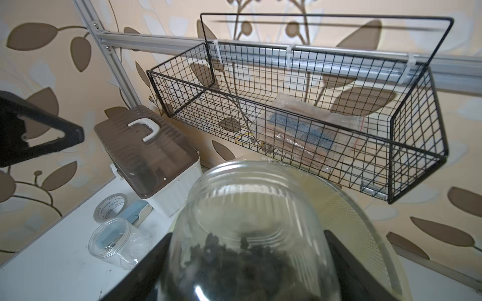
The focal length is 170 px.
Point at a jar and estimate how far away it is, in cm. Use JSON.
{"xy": [248, 248], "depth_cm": 6.8}
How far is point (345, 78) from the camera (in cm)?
28.8
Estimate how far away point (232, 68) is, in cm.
38.0
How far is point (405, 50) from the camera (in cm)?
24.2
